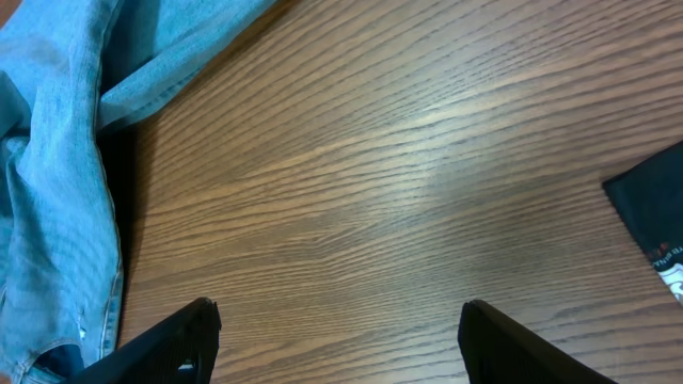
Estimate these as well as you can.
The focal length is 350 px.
How far must the arm move sideways so the gripper is aligned with the denim? Give it in cm.
Answer:
Left by 21.2 centimeters.
How much more must the gripper move forward for its fingers to be level with the denim? Give it in cm.
Answer:
23.9 centimeters.
